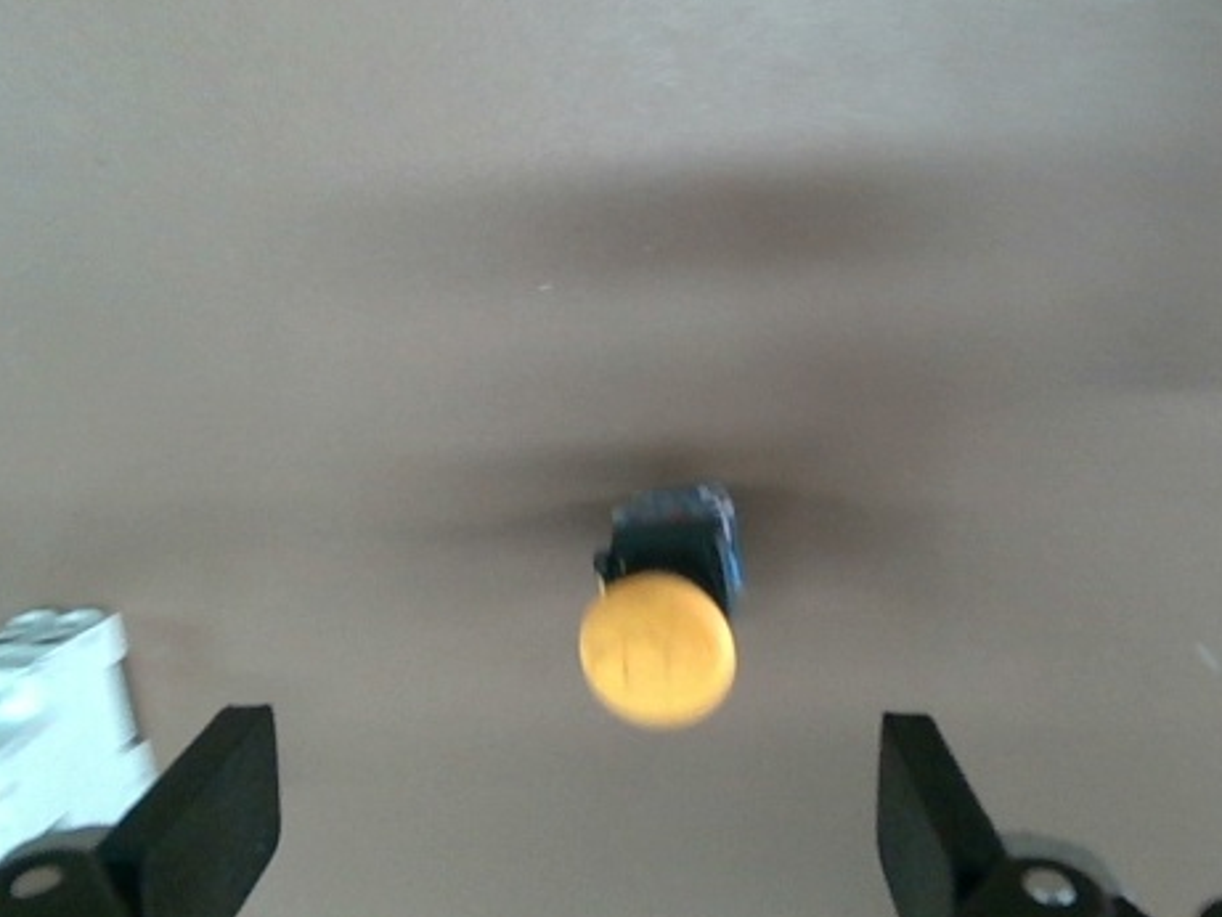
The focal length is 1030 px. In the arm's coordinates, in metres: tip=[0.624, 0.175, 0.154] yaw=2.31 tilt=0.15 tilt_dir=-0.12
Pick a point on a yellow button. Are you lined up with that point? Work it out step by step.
Yellow button: at (656, 645)
Spot straight below the gripper: (676, 444)
Error right in the picture: about 0.001 m
Error up in the picture: about -0.029 m
Picture right, in the arm's axes = (cos(yaw), sin(yaw)) = (cos(2.31), sin(2.31)) = (-0.674, 0.739)
Picture up, in the arm's axes = (-sin(yaw), cos(yaw)) = (-0.739, -0.674)
Move = error right * picture right + error up * picture up = 0.001 * (-0.674, 0.739) + (-0.029) * (-0.739, -0.674) = (0.021, 0.020) m
Target = tip + move = (0.624, 0.175) + (0.021, 0.020) = (0.645, 0.195) m
Distance to move = sqrt(0.021^2 + 0.020^2) = 0.029 m
Lined up (within 0.02 m)? 0.029 >= 0.02, so no
